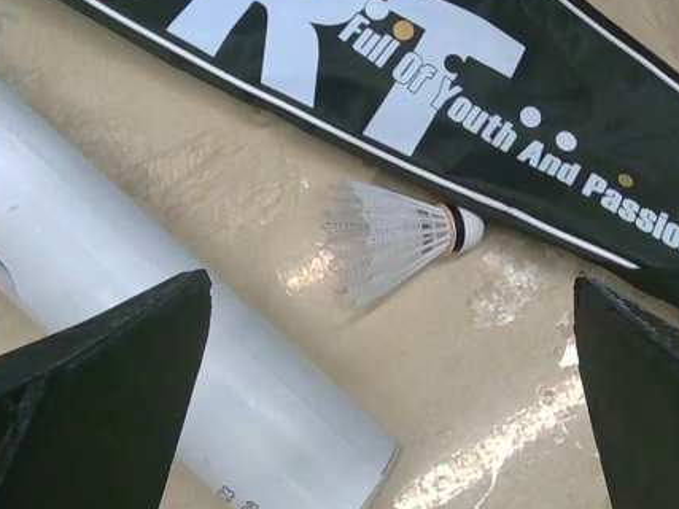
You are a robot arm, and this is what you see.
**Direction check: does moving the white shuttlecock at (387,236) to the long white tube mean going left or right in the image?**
Left

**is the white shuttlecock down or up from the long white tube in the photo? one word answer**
Up

